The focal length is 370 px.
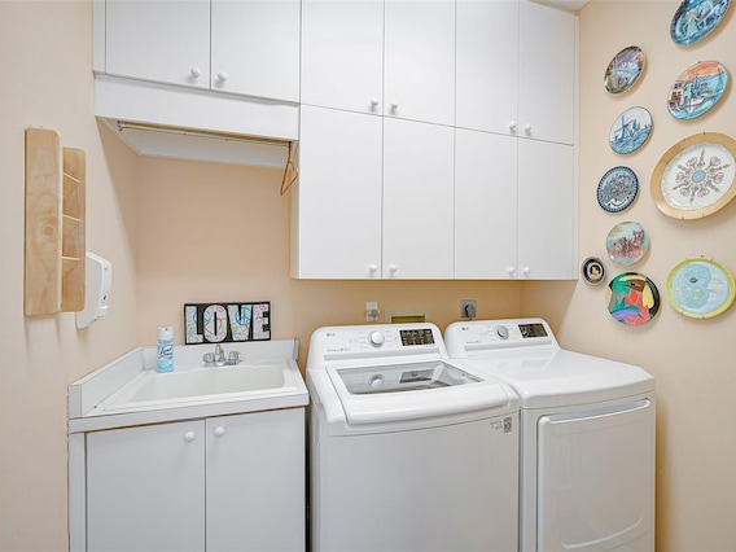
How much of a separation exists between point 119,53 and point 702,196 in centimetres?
225

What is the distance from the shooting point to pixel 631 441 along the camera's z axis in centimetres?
140

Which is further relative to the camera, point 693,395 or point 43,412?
point 693,395

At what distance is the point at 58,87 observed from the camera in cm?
112

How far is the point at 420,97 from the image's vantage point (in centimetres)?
172

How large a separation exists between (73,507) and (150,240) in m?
1.08

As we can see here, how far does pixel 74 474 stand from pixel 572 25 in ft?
9.62

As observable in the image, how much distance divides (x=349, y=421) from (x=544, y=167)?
160cm

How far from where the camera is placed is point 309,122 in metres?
1.57

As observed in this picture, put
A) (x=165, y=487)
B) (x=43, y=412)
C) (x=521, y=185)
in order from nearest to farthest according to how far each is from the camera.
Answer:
(x=43, y=412), (x=165, y=487), (x=521, y=185)

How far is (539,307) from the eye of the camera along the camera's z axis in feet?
7.36

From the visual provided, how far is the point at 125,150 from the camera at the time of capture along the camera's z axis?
1647 mm

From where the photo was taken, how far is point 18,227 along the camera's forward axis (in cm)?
91

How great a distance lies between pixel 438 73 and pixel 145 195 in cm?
150

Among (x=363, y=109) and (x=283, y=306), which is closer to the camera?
(x=363, y=109)

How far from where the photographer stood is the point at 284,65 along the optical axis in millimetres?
1541

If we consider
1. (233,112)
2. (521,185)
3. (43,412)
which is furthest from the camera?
(521,185)

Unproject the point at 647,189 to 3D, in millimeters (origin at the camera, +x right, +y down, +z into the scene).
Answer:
(1260, -389, 1610)

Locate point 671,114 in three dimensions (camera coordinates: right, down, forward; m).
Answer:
(1.29, -0.68, 1.51)

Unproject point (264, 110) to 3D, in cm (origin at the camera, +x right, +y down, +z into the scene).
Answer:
(-42, -68, 155)

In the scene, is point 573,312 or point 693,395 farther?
point 573,312

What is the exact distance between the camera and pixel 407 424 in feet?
3.97

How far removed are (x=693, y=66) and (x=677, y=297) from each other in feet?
3.07
